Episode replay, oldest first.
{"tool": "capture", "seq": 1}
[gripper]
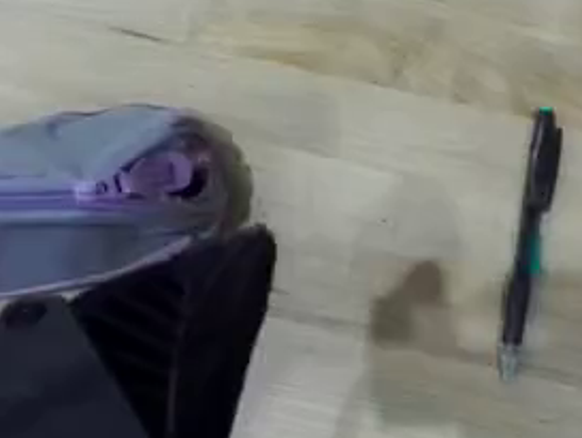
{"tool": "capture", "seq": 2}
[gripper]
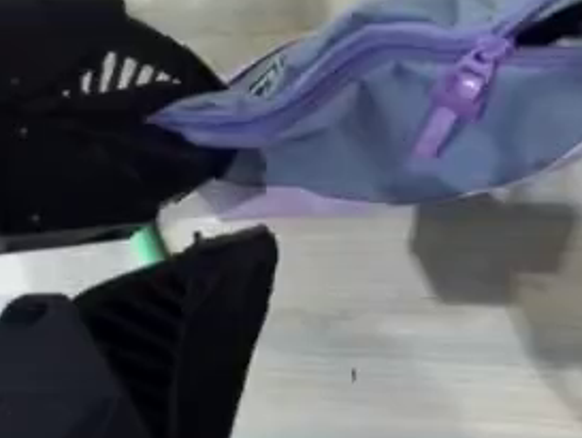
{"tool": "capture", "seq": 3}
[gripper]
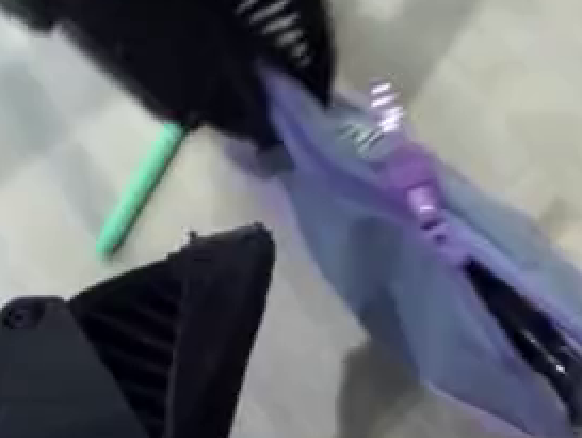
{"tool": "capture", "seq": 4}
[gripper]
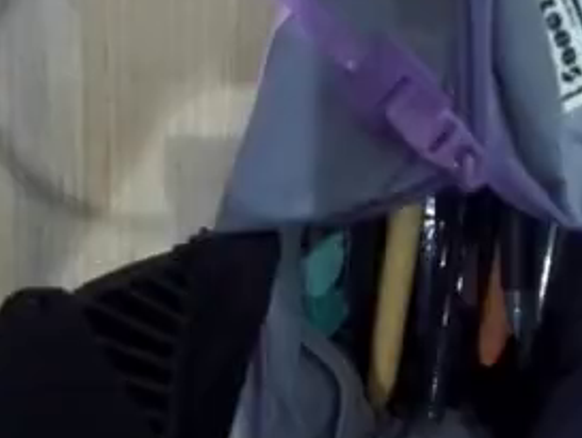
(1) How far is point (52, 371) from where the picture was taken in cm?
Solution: Looks like 13.5 centimeters.
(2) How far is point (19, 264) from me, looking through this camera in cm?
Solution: Estimated at 29.8 centimeters.
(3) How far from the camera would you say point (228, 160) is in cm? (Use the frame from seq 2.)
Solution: Close to 33.1 centimeters.
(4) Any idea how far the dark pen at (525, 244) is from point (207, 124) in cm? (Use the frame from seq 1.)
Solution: My estimate is 18.7 centimeters.
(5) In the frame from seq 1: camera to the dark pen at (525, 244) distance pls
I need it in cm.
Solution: Roughly 40.2 centimeters.
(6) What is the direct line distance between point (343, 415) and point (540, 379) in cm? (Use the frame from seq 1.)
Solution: About 10.5 centimeters apart.
